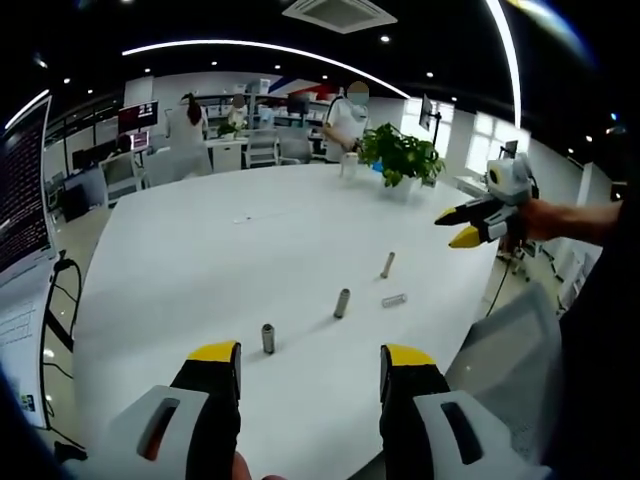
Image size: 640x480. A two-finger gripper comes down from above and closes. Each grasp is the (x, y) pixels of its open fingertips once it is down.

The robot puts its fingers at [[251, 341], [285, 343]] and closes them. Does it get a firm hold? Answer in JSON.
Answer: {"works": true}

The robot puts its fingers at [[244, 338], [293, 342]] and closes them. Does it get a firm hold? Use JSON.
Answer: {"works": true}

